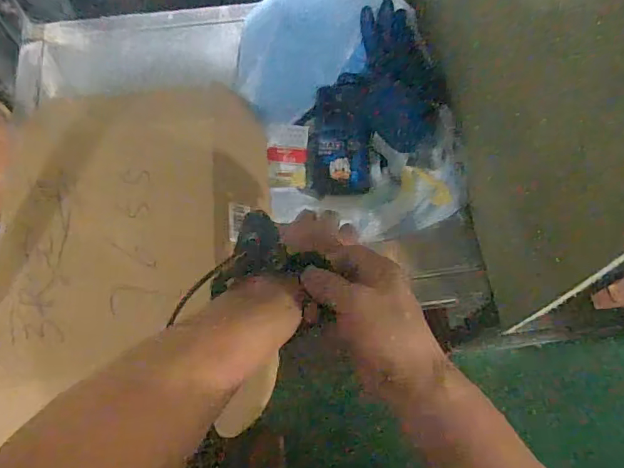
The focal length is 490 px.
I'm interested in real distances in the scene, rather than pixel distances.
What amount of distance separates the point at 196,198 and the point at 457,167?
351mm

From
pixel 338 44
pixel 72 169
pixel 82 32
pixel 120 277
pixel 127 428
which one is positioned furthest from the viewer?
pixel 82 32

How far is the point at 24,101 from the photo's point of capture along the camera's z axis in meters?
0.803

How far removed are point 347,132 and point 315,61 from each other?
0.111 m

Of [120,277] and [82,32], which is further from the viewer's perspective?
[82,32]

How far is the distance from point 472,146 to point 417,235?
14.4 cm

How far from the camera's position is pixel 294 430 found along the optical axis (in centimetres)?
37.0

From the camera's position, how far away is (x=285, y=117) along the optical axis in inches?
27.05

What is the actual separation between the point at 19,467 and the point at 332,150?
0.522m

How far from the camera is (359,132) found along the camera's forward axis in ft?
2.295

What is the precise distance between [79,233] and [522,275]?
54.7 cm

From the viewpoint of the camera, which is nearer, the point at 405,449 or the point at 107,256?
the point at 405,449

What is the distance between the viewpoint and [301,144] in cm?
68.7

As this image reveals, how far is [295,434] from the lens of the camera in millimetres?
369

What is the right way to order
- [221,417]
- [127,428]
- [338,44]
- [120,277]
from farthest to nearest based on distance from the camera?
[338,44] > [120,277] > [221,417] > [127,428]

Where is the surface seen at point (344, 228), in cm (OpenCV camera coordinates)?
(3.4, -0.6, 51.6)

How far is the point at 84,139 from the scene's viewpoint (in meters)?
0.644

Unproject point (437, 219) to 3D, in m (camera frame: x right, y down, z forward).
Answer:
(0.169, -0.020, 0.659)

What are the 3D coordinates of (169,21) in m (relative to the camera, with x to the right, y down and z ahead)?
(-0.232, -0.348, 0.801)

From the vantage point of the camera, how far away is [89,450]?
30.1cm

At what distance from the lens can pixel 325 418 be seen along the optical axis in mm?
374

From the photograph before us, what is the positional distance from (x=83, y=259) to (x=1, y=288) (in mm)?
94
